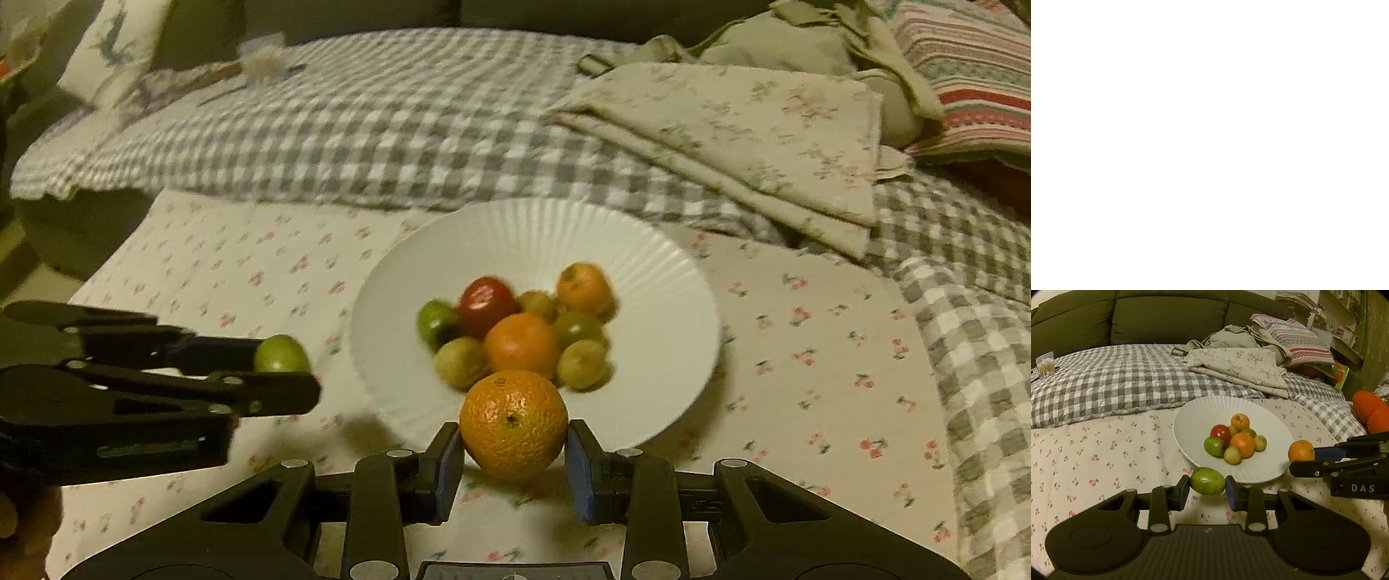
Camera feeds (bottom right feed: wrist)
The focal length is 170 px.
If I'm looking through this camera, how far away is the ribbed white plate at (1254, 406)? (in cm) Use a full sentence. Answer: The ribbed white plate at (1254, 406) appears at a camera distance of 34.6 cm.
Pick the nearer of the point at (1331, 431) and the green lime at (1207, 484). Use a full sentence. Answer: Of the point at (1331, 431) and the green lime at (1207, 484), the one in front from the camera's view is the green lime at (1207, 484).
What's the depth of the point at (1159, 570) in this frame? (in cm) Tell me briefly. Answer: The point at (1159, 570) sits 3.8 cm from the camera.
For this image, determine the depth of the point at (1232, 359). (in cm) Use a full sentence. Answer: The camera is separated from the point at (1232, 359) by 51.6 cm.
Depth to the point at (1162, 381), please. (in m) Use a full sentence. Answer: In this image, the depth of the point at (1162, 381) is roughly 0.354 m.
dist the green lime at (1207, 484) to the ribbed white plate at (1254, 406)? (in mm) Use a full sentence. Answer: The real-world distance between the green lime at (1207, 484) and the ribbed white plate at (1254, 406) is approximately 251 mm.
